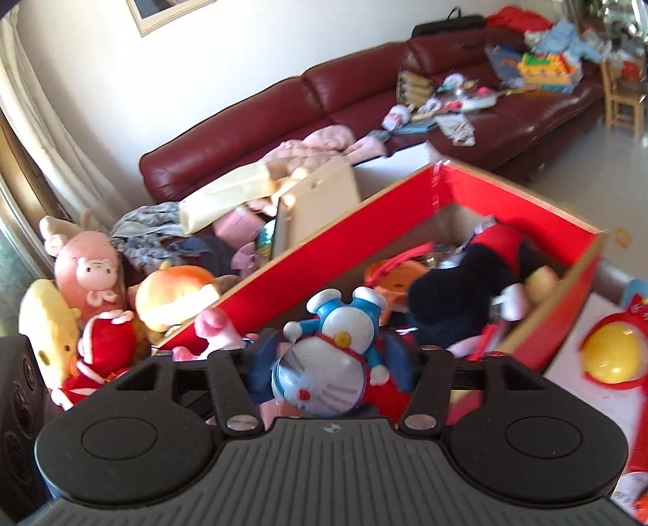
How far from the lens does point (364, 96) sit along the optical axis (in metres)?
1.43

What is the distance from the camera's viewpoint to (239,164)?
1274 millimetres

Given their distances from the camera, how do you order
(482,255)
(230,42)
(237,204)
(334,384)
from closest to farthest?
(334,384) < (482,255) < (237,204) < (230,42)

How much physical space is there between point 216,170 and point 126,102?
689 millimetres

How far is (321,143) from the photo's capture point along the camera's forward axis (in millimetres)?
1276

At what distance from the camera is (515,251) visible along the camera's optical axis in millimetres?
285

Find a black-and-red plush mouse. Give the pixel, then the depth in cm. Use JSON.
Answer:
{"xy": [465, 283], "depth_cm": 26.6}

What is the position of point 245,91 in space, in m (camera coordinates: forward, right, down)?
(1.374, -0.462, -0.904)

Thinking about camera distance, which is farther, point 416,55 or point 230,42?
point 416,55

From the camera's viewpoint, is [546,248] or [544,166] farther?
[544,166]

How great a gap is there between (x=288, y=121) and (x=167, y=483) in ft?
4.89

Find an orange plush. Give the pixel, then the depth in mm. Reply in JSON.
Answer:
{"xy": [388, 275], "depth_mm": 403}

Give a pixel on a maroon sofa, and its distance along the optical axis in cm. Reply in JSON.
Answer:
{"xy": [364, 89], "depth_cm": 141.3}

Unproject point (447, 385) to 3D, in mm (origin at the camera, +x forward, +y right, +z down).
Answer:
(71, 30, 32)

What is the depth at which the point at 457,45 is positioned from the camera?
1468mm

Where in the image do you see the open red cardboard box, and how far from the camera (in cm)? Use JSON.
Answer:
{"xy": [324, 243], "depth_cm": 40.3}

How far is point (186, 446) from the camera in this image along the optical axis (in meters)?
0.04

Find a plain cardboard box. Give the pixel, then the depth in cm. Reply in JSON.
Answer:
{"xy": [320, 202], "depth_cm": 77.9}

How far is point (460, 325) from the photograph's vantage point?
0.26 meters

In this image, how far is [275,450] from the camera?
48 mm

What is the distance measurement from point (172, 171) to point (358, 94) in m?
1.00

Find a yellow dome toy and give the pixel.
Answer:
[611, 352]

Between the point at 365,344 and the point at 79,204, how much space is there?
1455mm
